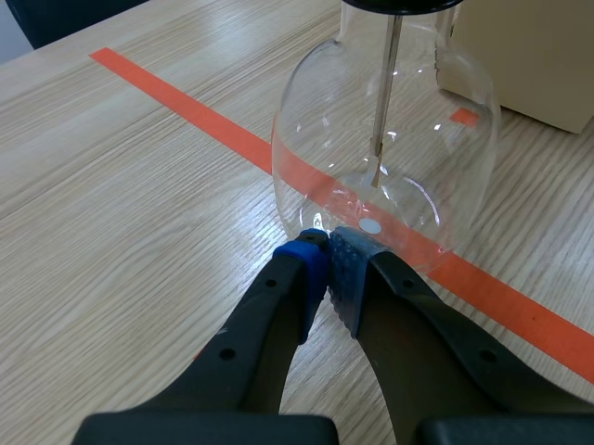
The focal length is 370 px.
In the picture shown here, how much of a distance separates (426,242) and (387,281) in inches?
4.08

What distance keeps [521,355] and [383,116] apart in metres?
0.12

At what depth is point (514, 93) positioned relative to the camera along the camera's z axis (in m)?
0.23

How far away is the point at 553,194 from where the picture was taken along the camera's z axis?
7.88 inches

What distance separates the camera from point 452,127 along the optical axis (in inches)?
5.04

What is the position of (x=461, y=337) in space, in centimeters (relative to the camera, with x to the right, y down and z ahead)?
(3.2, 2.1, 7.1)

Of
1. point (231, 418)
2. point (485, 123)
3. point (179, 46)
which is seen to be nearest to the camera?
point (231, 418)

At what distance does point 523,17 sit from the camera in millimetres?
204

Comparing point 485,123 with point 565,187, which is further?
point 565,187

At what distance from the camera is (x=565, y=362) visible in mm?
148

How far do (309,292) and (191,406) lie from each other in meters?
0.06

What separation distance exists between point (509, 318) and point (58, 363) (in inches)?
8.07

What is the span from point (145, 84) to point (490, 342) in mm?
322

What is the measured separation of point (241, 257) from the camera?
0.630 ft

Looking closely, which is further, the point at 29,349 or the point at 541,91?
the point at 541,91

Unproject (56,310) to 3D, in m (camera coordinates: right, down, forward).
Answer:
(-0.123, 0.041, 0.182)

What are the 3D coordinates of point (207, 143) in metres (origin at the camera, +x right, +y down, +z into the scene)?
(-0.064, -0.060, 0.251)

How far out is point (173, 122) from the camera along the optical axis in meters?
0.27

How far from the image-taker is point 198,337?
16.7 cm

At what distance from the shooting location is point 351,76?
0.390ft

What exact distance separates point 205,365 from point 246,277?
0.392 ft

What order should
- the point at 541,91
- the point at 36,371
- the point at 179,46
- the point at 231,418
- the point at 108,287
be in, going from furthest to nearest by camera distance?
the point at 179,46 → the point at 541,91 → the point at 108,287 → the point at 36,371 → the point at 231,418

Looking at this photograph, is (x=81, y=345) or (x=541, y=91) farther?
(x=541, y=91)
